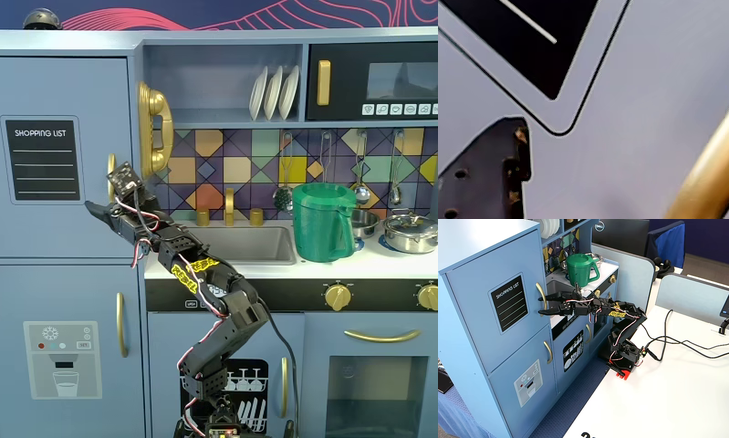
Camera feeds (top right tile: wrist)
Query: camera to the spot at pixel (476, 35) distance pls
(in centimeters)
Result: ~23.1 centimeters
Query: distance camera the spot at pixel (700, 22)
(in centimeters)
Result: ~17.2 centimeters
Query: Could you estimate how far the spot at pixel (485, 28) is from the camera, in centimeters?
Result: ~22.8 centimeters
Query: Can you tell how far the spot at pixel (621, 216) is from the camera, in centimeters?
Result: ~20.1 centimeters
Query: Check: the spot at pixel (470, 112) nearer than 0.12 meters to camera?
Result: no
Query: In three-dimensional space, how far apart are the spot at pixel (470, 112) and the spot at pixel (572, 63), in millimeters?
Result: ~52 millimeters
